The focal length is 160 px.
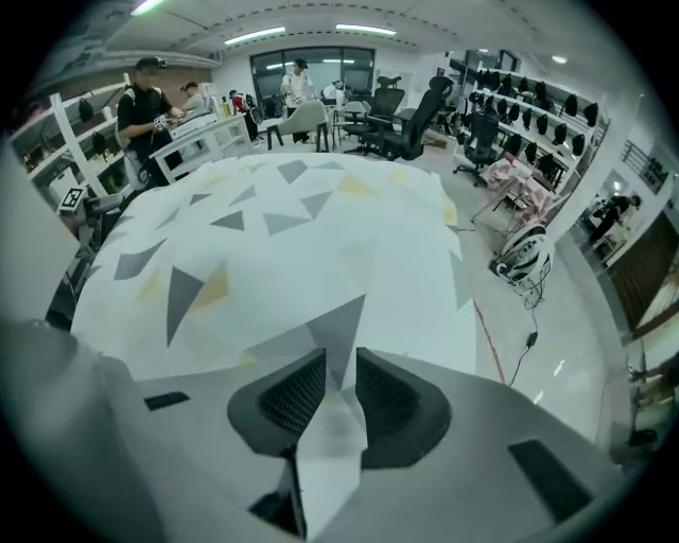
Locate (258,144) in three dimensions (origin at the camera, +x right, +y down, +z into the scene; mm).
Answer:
(-1760, -2743, 2720)

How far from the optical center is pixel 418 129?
106.2 cm

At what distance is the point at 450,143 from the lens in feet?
9.376

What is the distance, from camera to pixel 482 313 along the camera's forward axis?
2.585ft

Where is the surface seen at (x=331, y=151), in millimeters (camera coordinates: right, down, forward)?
(-127, -1900, 2188)

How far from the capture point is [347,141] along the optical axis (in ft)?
8.271

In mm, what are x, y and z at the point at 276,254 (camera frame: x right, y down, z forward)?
(-67, -18, 163)

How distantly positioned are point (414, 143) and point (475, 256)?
1129 mm

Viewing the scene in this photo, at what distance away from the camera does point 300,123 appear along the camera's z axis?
106.4 centimetres

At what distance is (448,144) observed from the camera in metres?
2.895

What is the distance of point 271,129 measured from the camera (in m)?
1.003

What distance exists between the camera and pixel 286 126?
1.062 m

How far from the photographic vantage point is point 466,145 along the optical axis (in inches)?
62.27
